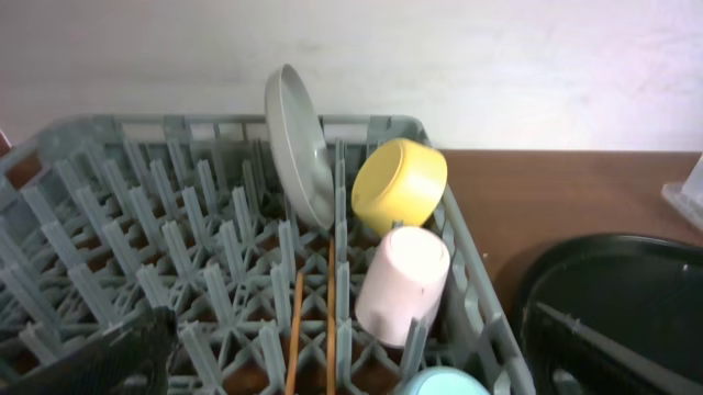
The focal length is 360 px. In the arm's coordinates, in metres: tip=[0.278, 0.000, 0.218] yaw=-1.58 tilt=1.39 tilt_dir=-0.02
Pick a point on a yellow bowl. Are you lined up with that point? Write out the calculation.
Yellow bowl: at (401, 177)
Spot straight below the gripper: below the image
Error right in the image ≈ 0.051 m
Error up in the image ≈ 0.238 m
Image right, in the arm's axes = (cos(yaw), sin(yaw)) = (cos(-1.58), sin(-1.58)) = (-0.009, -1.000)
Image up, in the arm's axes = (-sin(yaw), cos(yaw)) = (1.000, -0.009)
Move = error right × image right + error up × image up = 0.051 × (-0.009, -1.000) + 0.238 × (1.000, -0.009) = (0.238, -0.053) m
New position = tip + move = (0.278, 0.000) + (0.238, -0.053) = (0.516, -0.053) m
Length of the move = √(0.238² + (-0.053)²) = 0.244 m
Lined up (within 0.02 m)? 0.244 ≥ 0.02, so no
